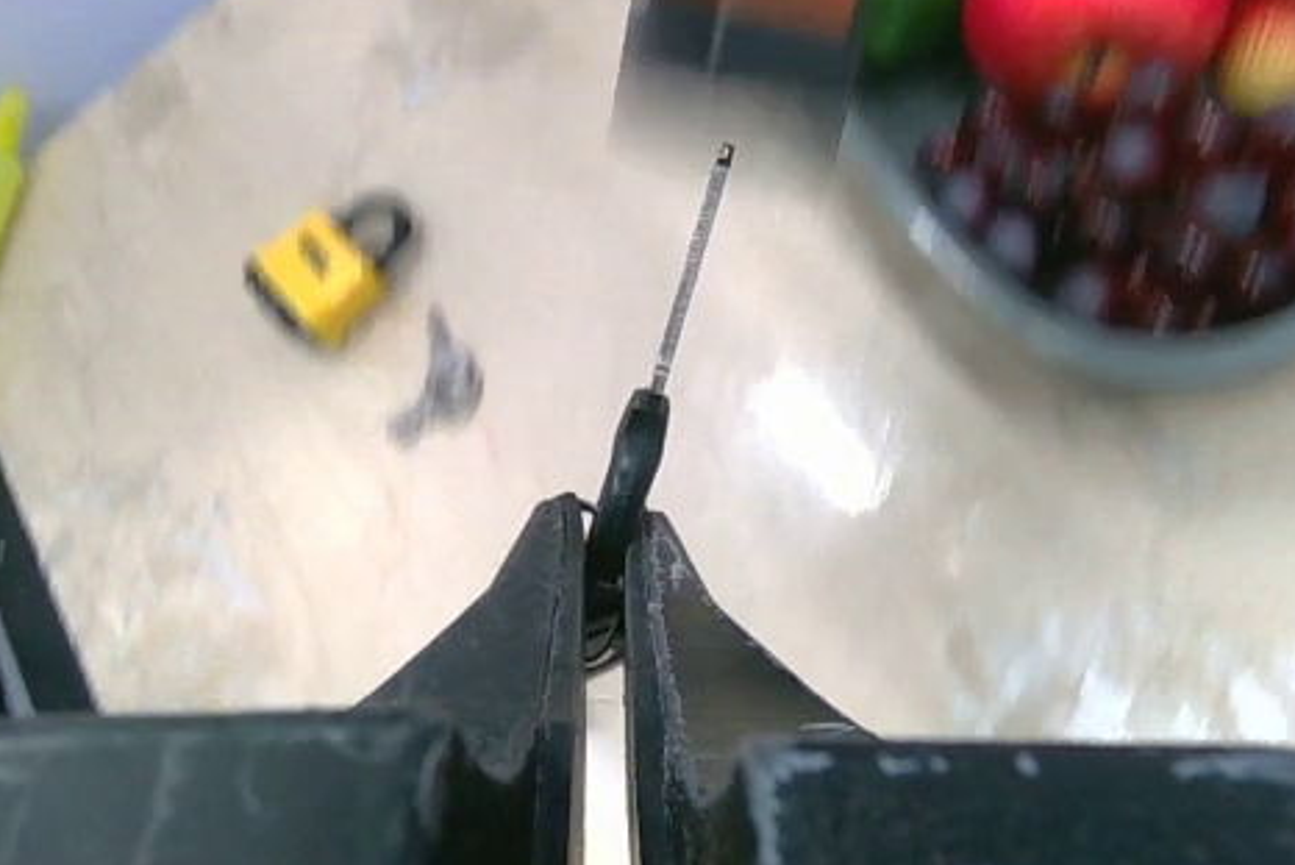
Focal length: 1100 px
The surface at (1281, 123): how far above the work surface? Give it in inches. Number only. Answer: 2.2
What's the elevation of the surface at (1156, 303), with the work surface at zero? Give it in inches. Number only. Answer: 1.7
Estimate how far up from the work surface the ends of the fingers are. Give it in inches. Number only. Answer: 8.2
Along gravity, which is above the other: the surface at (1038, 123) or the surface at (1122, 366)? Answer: surface at (1122, 366)
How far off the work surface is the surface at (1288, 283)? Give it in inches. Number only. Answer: 1.9
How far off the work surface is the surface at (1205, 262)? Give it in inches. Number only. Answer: 2.1
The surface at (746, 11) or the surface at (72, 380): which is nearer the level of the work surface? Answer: surface at (72, 380)
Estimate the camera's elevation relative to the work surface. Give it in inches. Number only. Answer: 13.5
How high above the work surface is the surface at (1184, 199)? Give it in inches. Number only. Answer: 2.0
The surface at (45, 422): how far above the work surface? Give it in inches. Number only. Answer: 0.0
